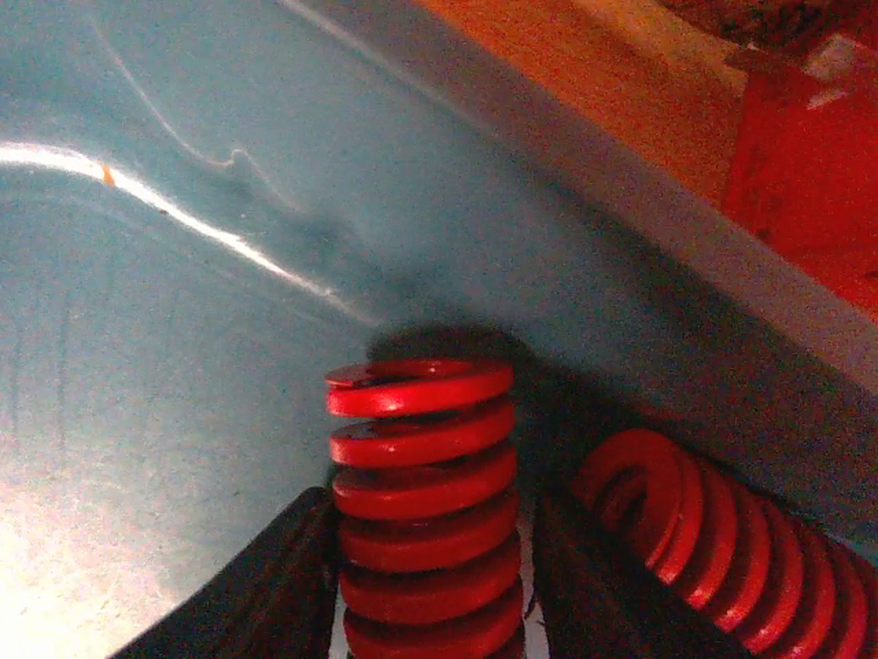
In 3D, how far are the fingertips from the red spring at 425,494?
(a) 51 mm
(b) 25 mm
b
